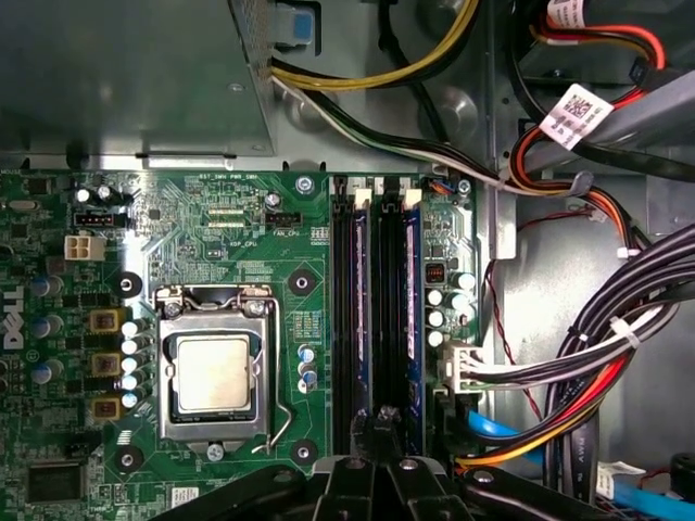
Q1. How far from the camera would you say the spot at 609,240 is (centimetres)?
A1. Roughly 22.3 cm.

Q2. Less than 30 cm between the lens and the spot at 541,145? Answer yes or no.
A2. yes

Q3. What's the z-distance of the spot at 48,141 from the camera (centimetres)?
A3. Looks like 17.2 cm.

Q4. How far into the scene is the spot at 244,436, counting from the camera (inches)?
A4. Around 7.3 in.

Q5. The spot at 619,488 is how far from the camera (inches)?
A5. Close to 6.6 in.

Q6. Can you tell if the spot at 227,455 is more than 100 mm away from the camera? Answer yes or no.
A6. yes

